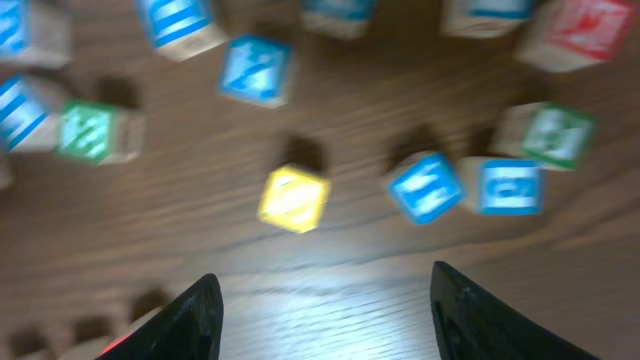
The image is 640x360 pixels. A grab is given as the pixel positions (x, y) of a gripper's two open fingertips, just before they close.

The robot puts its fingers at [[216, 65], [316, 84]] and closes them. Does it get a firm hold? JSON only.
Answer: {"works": true}

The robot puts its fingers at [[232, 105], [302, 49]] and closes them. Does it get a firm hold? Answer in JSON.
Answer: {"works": true}

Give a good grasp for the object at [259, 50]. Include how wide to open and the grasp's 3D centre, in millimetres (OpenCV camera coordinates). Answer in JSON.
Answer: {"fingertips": [[221, 64], [308, 89]], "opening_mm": 56, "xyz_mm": [-32, -63, 200]}

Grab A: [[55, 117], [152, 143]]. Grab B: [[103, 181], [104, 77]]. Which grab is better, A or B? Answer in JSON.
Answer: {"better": "B", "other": "blocked"}

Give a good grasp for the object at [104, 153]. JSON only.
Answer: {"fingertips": [[104, 184], [120, 76]]}

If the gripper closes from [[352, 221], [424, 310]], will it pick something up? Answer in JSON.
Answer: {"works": false, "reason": "misses"}

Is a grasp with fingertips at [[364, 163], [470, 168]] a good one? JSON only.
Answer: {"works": false, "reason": "blocked"}

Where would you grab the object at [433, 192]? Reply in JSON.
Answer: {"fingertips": [[381, 210], [453, 156]]}

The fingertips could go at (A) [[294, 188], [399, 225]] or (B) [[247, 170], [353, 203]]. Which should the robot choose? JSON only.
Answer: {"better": "B", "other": "finger_hits_object"}

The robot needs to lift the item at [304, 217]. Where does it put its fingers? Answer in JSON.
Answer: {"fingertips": [[259, 179], [338, 206]]}

